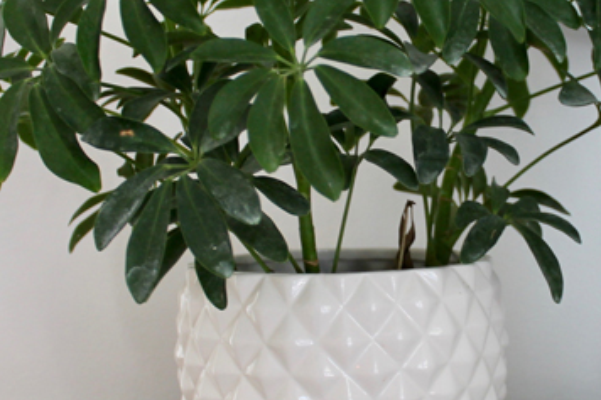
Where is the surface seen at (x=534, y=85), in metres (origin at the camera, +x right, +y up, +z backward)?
(0.24, 0.12, -0.91)

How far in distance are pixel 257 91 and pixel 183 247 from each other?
0.44 feet

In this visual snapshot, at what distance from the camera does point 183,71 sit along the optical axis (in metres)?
0.63

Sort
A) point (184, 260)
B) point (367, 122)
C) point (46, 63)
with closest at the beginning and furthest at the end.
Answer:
point (367, 122) < point (46, 63) < point (184, 260)

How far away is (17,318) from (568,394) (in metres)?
0.62

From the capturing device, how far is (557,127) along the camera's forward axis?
0.91m

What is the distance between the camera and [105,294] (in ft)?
3.46

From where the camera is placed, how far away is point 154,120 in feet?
3.27

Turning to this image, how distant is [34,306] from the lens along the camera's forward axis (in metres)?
1.07

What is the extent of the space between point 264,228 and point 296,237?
40 cm

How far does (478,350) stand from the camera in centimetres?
64

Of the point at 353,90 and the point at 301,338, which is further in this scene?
the point at 301,338

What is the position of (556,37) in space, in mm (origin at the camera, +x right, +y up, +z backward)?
(167, 107, -569)

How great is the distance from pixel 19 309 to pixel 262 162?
0.68 meters

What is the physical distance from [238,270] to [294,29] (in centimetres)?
19

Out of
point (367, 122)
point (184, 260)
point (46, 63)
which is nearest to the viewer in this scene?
point (367, 122)

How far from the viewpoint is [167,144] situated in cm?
58

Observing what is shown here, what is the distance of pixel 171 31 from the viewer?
0.66 m

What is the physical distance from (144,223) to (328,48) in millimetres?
145

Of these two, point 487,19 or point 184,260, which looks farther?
point 184,260

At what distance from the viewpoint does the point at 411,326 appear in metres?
0.61

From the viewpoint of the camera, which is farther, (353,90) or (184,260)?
(184,260)

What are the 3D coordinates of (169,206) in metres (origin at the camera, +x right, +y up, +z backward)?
(-0.07, 0.00, -0.54)
